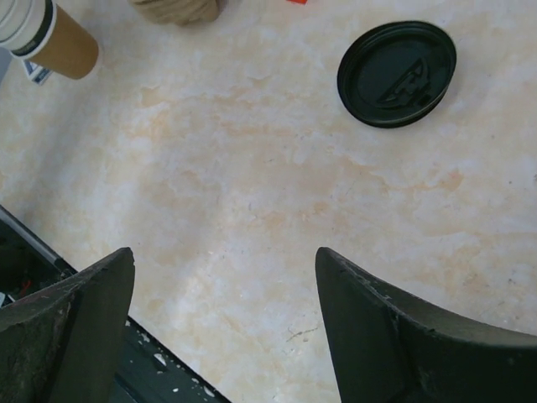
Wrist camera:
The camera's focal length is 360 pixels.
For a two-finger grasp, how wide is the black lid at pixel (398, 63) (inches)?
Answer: 3.6 inches.
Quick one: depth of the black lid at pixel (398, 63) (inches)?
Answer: 12.5 inches.
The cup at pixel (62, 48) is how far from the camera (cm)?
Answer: 45.2 centimeters.
